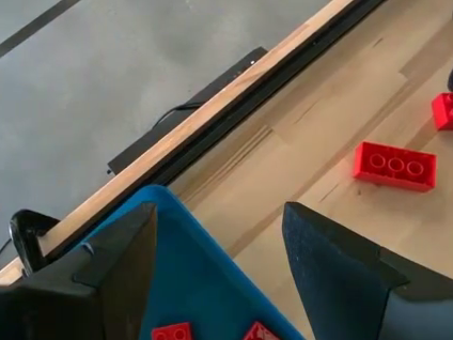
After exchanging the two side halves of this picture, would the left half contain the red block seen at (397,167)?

yes

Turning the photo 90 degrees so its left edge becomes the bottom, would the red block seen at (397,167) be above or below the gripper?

above

